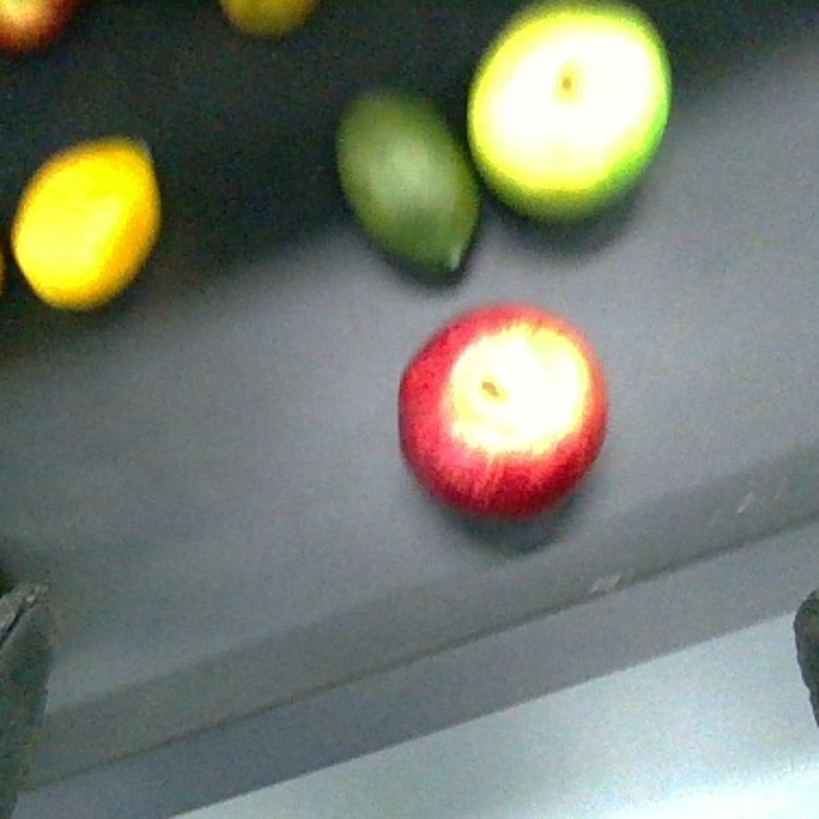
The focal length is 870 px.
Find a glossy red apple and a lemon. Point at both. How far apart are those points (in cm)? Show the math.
Glossy red apple: at (502, 409), depth ≈ 31.5 cm
Lemon: at (85, 222), depth ≈ 39.4 cm
Gap across the image ≈ 19.6 cm
Depth gap = 39.4 - 31.5 = 7.9 cm
Straight-line distance = sqrt(gap across the image^2 + depth gap^2) = sqrt(19.6^2 + 7.9^2) = 21.1 cm
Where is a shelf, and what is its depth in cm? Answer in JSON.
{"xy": [196, 461], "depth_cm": 39.3}
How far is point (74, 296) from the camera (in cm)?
40.6
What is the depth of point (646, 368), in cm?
35.4
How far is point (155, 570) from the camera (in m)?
0.382
